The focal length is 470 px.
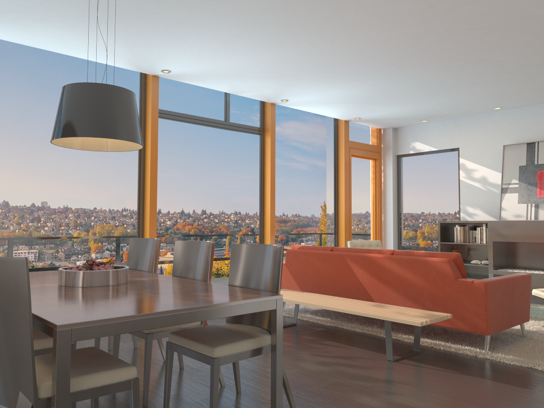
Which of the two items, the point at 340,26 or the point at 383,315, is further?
the point at 340,26

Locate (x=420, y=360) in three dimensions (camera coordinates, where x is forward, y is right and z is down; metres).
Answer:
(3.78, 1.19, 1.29)

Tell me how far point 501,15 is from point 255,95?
151 inches

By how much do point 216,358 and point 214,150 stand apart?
211 inches

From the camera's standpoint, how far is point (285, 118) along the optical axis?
27.9 feet

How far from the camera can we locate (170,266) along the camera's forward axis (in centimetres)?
683

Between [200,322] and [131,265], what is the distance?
1221 millimetres

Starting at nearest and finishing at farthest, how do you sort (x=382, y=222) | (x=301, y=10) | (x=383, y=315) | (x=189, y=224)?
1. (x=383, y=315)
2. (x=301, y=10)
3. (x=189, y=224)
4. (x=382, y=222)

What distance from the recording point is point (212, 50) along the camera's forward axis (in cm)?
558

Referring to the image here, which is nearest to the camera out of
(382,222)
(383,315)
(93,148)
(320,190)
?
(93,148)

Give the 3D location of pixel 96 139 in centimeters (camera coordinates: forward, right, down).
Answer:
(331, -123, -42)

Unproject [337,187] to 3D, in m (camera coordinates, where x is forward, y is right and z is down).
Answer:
(9.36, 1.30, -0.24)

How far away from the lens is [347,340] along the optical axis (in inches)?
175

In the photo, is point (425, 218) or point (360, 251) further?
point (425, 218)

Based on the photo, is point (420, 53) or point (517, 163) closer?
point (420, 53)

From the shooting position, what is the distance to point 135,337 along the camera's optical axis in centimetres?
411

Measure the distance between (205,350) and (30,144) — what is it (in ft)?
14.3

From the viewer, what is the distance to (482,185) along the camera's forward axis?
28.5 feet

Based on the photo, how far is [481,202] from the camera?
28.5 feet

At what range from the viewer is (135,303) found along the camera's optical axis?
7.40ft

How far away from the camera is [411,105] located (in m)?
8.17

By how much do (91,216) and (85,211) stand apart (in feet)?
0.32

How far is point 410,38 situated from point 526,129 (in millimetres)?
4152
